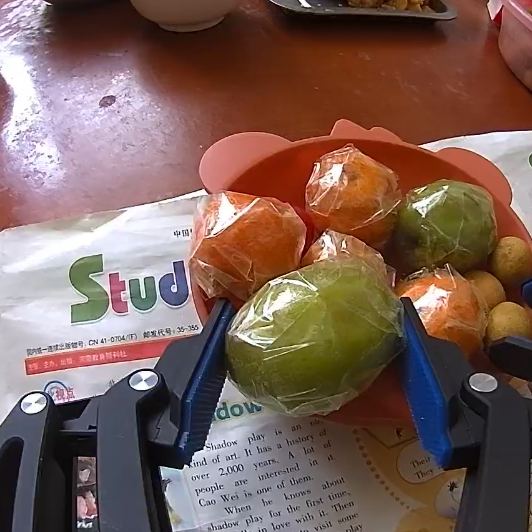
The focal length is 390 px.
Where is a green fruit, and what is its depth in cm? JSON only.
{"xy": [316, 334], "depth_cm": 9.2}
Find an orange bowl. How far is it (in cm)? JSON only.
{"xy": [271, 165], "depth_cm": 17.5}
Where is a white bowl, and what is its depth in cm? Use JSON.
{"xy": [195, 5], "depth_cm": 24.8}
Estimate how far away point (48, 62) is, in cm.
24.6
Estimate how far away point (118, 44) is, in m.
0.266
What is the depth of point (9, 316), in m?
0.132
